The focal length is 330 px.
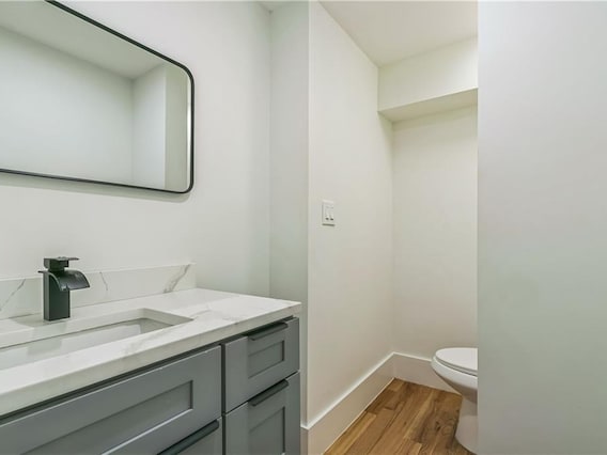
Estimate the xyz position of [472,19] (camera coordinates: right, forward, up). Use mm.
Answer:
(977, 1868, 1196)

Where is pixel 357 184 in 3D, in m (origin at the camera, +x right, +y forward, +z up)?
(0.35, 2.10, 0.28)

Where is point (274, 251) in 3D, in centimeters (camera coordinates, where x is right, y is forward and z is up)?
(-15, 175, -13)

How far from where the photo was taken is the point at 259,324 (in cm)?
95

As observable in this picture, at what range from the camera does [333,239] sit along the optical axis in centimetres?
184

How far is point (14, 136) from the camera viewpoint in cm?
95

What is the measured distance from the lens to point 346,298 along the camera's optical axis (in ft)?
6.43

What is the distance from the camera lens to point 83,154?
109 centimetres

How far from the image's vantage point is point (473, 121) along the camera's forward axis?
2274 mm

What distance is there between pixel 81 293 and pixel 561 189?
166 cm

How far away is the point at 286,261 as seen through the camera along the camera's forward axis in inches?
66.9

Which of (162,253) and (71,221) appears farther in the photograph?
(162,253)

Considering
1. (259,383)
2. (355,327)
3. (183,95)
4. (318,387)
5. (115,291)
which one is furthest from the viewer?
(355,327)

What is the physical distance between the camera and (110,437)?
2.09ft

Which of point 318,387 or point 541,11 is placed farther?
point 318,387

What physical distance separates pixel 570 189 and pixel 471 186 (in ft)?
3.80

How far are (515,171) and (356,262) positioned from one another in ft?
3.46

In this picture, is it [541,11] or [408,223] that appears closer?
[541,11]

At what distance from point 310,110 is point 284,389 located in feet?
4.13

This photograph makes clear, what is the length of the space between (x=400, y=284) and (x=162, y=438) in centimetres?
216

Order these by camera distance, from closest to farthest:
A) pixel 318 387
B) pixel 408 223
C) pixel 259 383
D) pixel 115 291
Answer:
pixel 259 383
pixel 115 291
pixel 318 387
pixel 408 223

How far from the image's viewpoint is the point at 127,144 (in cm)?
121

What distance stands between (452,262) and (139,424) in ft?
7.19
